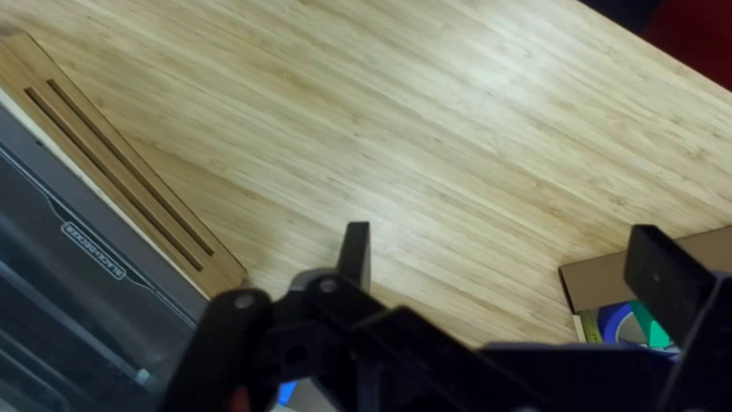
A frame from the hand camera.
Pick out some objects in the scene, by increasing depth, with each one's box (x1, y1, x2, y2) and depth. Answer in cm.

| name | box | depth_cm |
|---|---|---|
| wooden board | [0, 32, 246, 296] | 40.6 |
| blue tape roll | [598, 303, 632, 343] | 48.4 |
| blue object | [598, 302, 680, 360] | 48.4 |

